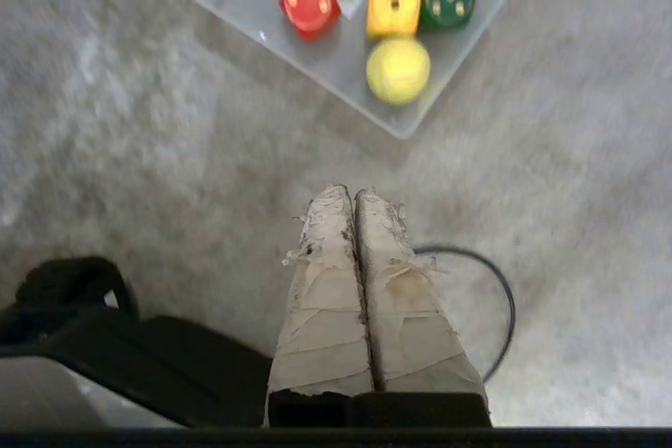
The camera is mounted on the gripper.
From the gripper camera's point of view, where exactly is the yellow die? Please answer with x, y, z in meters using the axes x right, y down, z forward.
(0.074, -0.201, 0.386)
camera frame is x right, y down, z forward. where is the fuzzy yellow-green tennis ball, in meters?
(0.080, -0.156, 0.388)
